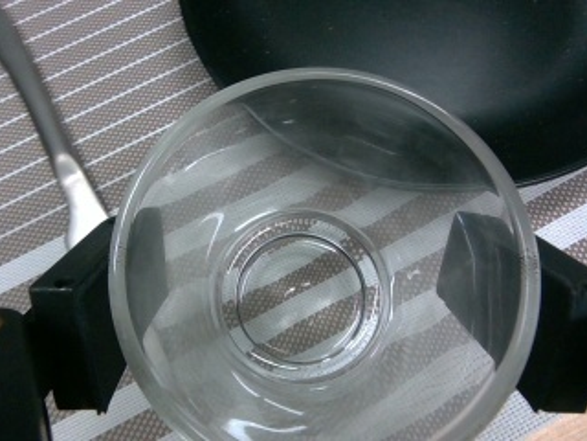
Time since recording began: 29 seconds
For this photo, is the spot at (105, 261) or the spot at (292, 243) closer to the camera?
The spot at (105, 261).
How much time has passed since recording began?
29 seconds have passed since recording began.
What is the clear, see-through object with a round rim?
It is a glass bowl.
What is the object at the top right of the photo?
It looks like a black pan or shallow dish.
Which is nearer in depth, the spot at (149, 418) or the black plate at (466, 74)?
The spot at (149, 418).
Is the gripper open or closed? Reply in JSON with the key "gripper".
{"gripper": "open"}
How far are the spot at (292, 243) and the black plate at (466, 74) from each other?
~0.109 m.
